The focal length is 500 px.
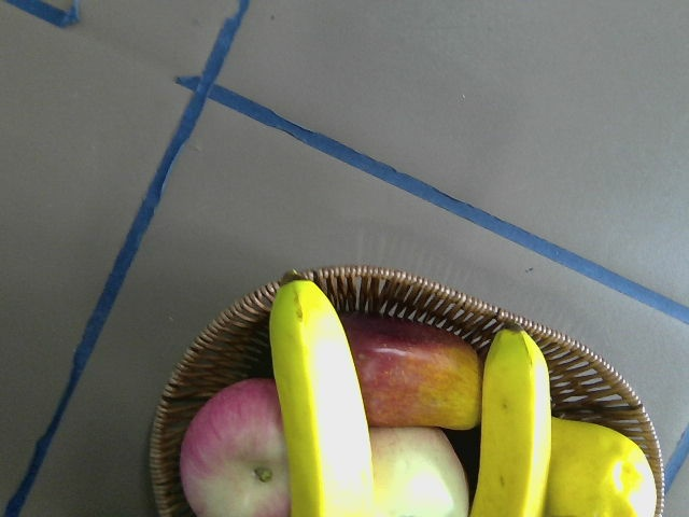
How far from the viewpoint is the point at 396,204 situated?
32.5 cm

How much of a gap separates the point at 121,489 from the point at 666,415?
37.7 centimetres

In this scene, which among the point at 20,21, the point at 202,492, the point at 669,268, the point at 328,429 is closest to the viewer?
the point at 328,429

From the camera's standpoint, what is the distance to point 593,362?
0.292 m

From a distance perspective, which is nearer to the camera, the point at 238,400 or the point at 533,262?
the point at 238,400

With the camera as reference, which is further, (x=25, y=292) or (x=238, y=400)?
(x=25, y=292)

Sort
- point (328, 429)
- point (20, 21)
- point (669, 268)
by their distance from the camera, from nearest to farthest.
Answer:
point (328, 429)
point (20, 21)
point (669, 268)

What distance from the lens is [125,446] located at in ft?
1.084

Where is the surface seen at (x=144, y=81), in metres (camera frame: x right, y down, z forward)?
(-0.126, -0.110, 0.312)

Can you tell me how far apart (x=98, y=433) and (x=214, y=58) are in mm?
255

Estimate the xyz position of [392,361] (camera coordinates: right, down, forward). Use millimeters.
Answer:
(25, 57, 270)

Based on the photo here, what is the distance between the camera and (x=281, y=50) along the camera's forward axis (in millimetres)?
314

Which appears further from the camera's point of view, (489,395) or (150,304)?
(150,304)

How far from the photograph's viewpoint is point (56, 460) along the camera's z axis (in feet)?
1.081

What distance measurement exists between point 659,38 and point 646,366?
0.219 metres

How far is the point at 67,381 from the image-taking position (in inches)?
12.82

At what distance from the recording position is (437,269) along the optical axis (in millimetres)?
330

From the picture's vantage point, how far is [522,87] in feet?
1.057

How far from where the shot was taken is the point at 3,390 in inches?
12.77

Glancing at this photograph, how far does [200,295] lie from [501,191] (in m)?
0.208

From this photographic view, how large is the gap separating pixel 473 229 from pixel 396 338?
0.324ft

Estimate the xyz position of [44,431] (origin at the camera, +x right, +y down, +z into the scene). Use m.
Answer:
(-0.199, 0.115, 0.328)

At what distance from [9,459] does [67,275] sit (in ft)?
0.428
